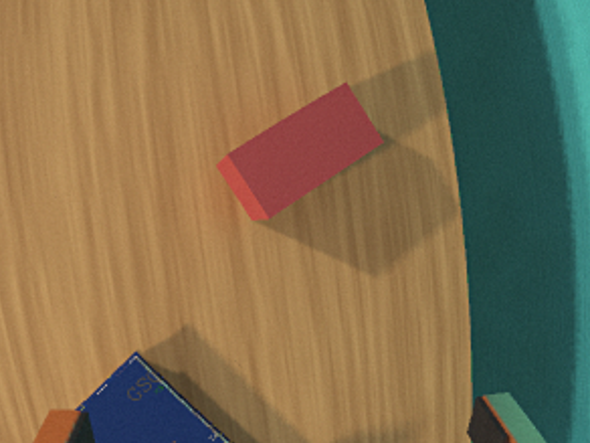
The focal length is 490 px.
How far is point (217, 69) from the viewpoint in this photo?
26.1 cm

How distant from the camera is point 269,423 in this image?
0.266 metres

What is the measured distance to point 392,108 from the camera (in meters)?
0.290

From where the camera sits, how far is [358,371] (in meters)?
0.281

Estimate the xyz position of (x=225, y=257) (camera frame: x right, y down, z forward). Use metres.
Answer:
(-0.037, 0.019, 0.260)

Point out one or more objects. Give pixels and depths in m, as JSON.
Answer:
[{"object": "block", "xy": [300, 152], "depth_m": 0.231}]

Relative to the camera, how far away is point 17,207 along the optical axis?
0.229 meters

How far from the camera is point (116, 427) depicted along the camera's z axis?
227mm

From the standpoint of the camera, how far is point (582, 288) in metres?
0.546

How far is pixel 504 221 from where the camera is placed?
69.0 cm
